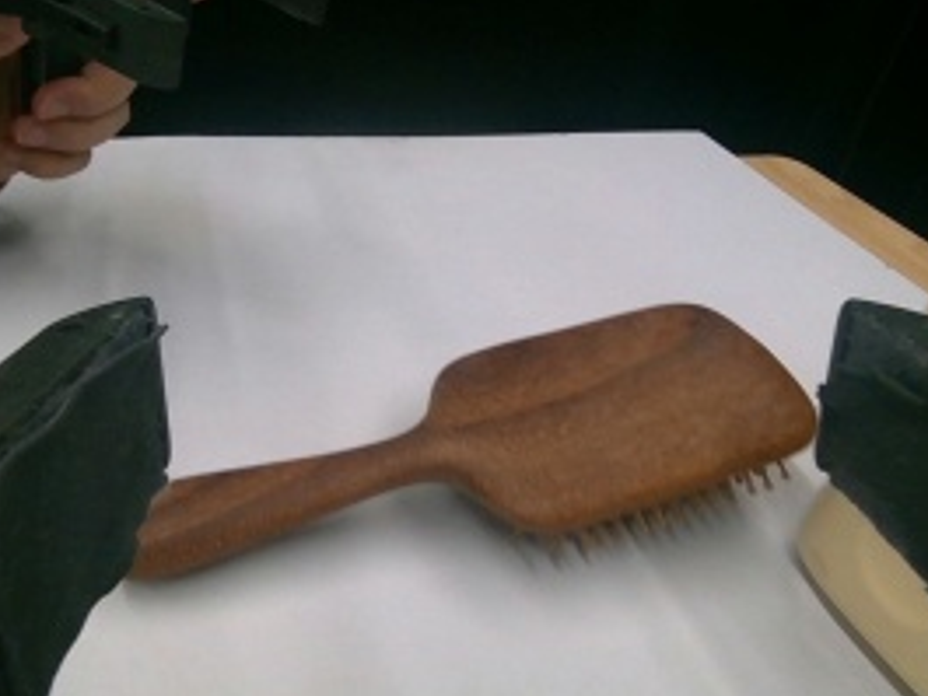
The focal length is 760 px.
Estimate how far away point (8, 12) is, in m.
0.23
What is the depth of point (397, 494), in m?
0.27
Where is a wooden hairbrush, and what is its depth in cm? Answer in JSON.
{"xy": [604, 417], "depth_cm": 24.9}
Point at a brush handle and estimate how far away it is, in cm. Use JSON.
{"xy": [218, 512], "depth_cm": 22.4}
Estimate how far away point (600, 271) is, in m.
0.41
